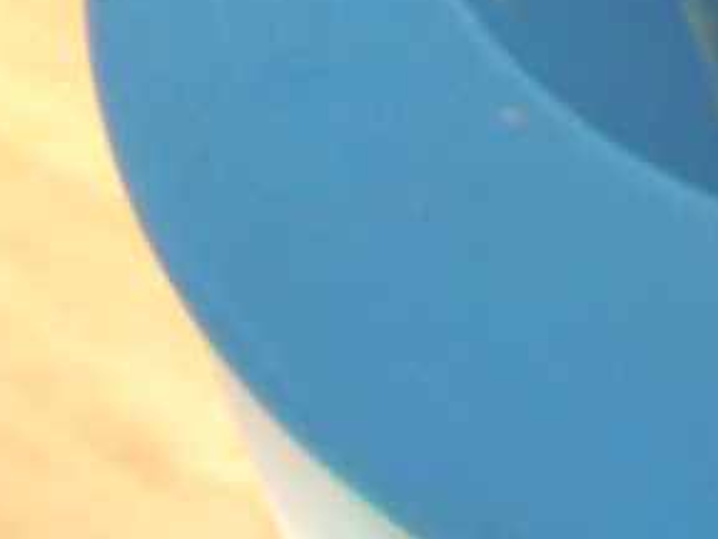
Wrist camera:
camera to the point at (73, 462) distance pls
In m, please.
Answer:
It's about 0.395 m away.
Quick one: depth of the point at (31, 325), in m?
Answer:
It's about 0.393 m away.
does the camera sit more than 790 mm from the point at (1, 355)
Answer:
No
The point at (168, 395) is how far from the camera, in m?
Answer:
I'd estimate 0.394 m.
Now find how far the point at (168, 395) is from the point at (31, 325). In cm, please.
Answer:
Best guess: 3.8 cm.
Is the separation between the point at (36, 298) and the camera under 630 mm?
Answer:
Yes
